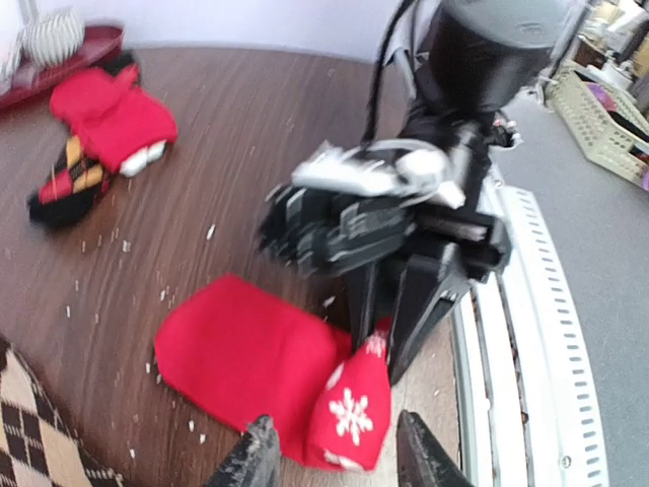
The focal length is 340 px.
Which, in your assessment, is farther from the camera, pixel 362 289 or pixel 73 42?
pixel 73 42

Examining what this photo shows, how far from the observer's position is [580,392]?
21.1 cm

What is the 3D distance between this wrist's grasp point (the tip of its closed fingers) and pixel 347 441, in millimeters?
62

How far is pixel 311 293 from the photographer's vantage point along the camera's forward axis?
0.232 m

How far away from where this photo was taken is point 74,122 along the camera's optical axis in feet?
0.904

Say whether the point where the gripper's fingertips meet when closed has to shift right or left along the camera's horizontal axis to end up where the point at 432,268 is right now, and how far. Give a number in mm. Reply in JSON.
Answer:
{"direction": "right", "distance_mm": 44}

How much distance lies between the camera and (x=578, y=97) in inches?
17.76

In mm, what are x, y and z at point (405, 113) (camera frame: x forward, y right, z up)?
(392, 88, 173)

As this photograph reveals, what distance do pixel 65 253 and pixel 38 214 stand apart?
0.041m

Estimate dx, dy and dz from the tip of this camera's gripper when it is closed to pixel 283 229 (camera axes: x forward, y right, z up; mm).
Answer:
(9, -16, 59)

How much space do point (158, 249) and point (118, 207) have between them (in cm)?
6.3

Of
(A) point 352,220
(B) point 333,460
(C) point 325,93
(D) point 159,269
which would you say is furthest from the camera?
(C) point 325,93

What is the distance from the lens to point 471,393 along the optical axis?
0.207 metres

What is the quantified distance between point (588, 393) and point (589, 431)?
3.3cm

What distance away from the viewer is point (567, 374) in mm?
219

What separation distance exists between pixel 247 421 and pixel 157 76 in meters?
0.428

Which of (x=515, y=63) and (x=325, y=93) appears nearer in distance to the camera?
(x=515, y=63)

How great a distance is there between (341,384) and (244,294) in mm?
88

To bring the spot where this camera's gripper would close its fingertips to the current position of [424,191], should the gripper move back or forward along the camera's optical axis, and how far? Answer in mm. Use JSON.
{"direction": "forward", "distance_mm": 30}

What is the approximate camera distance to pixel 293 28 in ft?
1.524

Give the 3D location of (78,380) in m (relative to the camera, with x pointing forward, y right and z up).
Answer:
(0.166, -0.163, -0.082)

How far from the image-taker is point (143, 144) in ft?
0.866

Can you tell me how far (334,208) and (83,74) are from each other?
455 mm

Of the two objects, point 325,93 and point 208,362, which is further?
point 325,93

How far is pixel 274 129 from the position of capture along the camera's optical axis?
1.085 feet

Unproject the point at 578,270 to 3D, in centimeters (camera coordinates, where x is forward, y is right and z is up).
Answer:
(28.6, 24.9, -1.7)

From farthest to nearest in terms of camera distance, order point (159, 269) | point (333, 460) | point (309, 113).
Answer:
point (309, 113)
point (159, 269)
point (333, 460)
